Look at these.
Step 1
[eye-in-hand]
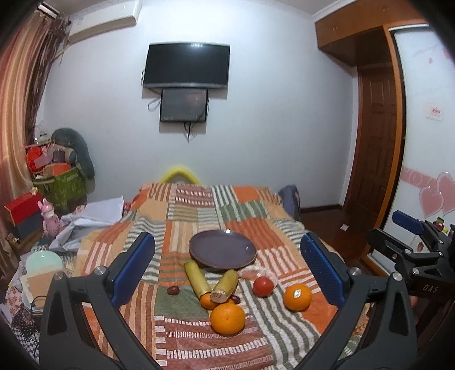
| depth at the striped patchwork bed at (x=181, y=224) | 60.7 cm |
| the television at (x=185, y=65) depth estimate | 119.2 cm |
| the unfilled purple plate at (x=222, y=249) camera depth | 49.2 cm |
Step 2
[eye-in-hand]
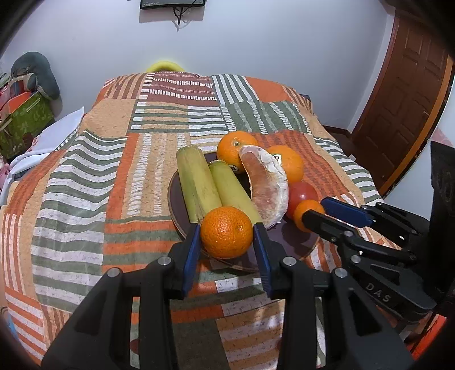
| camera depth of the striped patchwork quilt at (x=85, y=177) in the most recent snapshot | 18.6 cm |
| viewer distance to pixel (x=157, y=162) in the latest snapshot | 24.8 cm |
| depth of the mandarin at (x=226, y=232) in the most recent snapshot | 10.4 cm |
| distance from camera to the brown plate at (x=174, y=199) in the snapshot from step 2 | 17.9 cm |
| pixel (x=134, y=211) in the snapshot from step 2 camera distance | 17.6 cm |
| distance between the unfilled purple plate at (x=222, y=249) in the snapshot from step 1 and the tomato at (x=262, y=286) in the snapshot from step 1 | 19.0 cm |
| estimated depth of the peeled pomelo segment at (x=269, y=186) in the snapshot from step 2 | 19.2 cm |
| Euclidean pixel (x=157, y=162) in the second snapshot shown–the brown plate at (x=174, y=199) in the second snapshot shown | 9.8 cm |
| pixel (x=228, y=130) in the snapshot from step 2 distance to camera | 34.2 cm |
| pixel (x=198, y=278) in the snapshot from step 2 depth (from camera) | 14.9 cm |
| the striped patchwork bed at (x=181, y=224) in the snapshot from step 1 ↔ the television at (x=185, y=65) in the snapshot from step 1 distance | 129.5 cm |
